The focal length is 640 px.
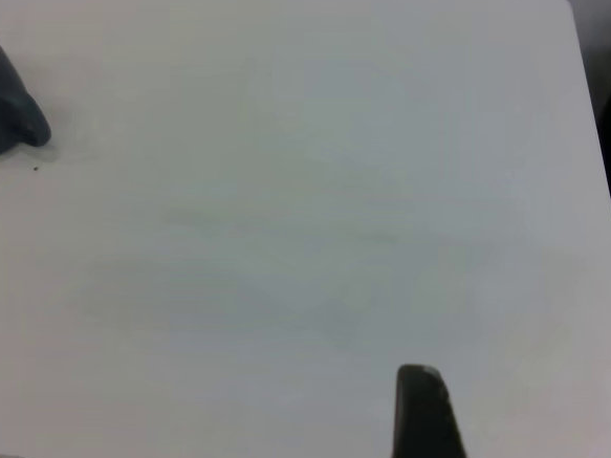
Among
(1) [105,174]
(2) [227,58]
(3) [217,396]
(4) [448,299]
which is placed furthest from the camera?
(2) [227,58]

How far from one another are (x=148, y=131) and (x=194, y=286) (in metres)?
0.167

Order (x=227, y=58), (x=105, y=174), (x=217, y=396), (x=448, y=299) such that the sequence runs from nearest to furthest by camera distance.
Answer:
(x=217, y=396) → (x=448, y=299) → (x=105, y=174) → (x=227, y=58)

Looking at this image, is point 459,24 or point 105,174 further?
point 459,24

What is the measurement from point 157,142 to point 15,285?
0.175m

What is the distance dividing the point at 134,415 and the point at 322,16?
0.450 m

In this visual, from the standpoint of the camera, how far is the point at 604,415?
476mm

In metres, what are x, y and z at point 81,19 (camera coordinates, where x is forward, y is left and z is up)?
(0.659, 0.230, 0.215)

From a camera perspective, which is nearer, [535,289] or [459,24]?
[535,289]

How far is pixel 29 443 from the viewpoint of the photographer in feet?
1.440

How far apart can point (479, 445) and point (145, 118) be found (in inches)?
15.76

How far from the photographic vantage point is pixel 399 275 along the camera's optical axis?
52.7cm

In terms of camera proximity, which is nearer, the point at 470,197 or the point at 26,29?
the point at 470,197

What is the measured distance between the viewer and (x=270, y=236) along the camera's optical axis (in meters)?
0.538

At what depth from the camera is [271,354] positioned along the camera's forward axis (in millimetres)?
484

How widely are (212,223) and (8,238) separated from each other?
6.46 inches

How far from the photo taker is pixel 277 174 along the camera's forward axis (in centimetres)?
57.3

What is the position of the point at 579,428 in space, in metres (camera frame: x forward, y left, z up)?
(0.469, -0.199, -0.145)

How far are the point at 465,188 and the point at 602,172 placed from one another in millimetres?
131

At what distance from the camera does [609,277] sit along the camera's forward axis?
538 mm

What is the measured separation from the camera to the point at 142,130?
1.931ft

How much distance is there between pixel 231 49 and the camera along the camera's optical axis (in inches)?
25.60

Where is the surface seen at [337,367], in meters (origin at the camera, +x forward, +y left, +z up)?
(0.482, -0.025, -0.105)
